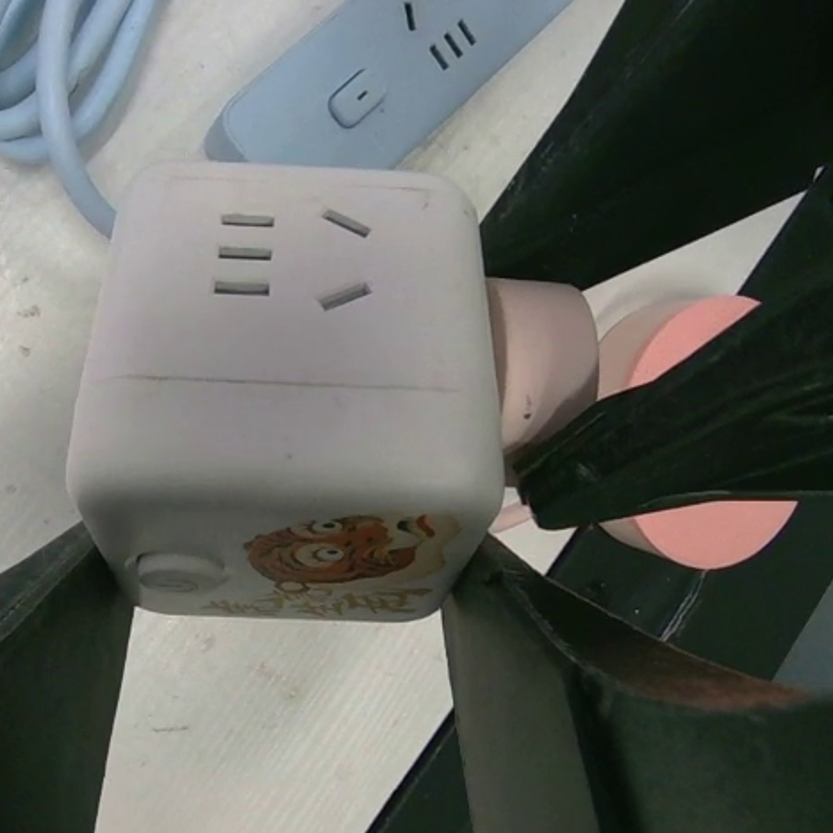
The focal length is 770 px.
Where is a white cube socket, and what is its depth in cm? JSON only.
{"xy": [282, 468], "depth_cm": 9.2}
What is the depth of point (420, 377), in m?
0.099
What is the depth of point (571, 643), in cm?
8.3
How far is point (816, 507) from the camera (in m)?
0.345
